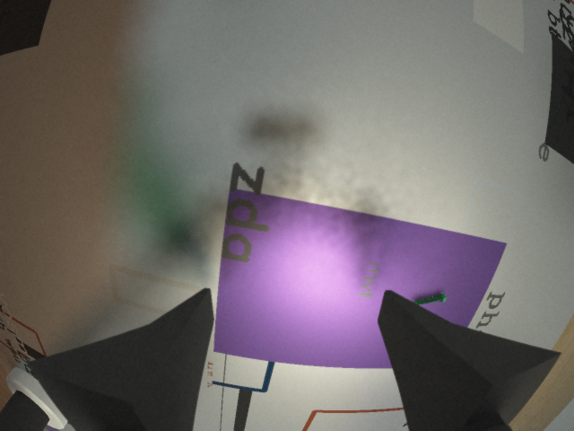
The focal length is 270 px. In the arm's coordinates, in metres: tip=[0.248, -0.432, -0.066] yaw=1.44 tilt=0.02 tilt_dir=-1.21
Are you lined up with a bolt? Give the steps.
Bolt: at (431, 299)
Spot straight below the gripper: (297, 288)
Gap right in the picture ≈ 0.071 m
Gap up in the picture ≈ -0.007 m
Picture right, in the arm's axes = (cos(yaw), sin(yaw)) = (cos(1.44), sin(1.44)) = (0.130, 0.991)
Picture up, in the arm's axes = (-sin(yaw), cos(yaw)) = (-0.991, 0.130)
Move = gap right × picture right + gap up × picture up = 0.071 × (0.130, 0.991) + (-0.007) × (-0.991, 0.130) = (0.016, 0.069) m
Target = tip + move = (0.248, -0.432) + (0.016, 0.069) = (0.264, -0.363) m
Distance to move = √(0.016² + 0.069²) = 0.071 m
Lined up (within 0.02 m)? 0.071 ≥ 0.02, so no
